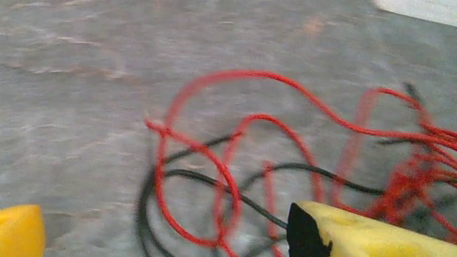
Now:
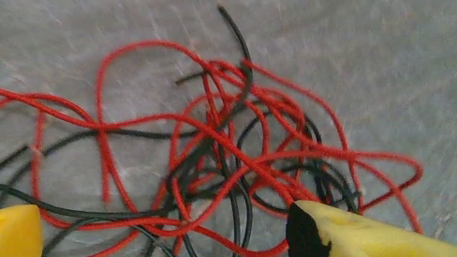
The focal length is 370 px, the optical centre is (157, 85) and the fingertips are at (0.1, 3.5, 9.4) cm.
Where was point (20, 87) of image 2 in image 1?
[159, 133]
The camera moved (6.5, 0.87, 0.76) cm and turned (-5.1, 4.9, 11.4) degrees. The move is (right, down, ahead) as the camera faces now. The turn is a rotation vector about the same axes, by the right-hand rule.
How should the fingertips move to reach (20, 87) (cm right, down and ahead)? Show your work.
Match in image 1: (159, 133)
Lens distortion: small
With the camera's turn undone = (159, 133) rotated by (5.1, -4.9, -11.4) degrees = (134, 102)
Parallax in x = 134 - 20 = 114 px
Pixels from centre = 134 - 157 = -23 px
Depth = (focal length * move right - pixels from centre * move ahead) / parallax = (370 * 6.5 - (-23) * 0.76) / 114 = (2405 - (-17.48)) / 114 = 2422.48 / 114 = 21.2 cm
Right of the camera = (x - centre x) * depth / focal length = (20 - 157) * 21.2 / 370 = -7.8 cm
Down from the camera = (y - centre y) * depth / focal length = (87 - 85) * 21.2 / 370 = 0.1 cm
From the fingertips = (right, down, depth) - fingertips = (-7.8, 0.1, 21.2) - (0.1, 3.5, 9.4) = (-7.9, -3.4, 11.8) cm
Between the fingers? no
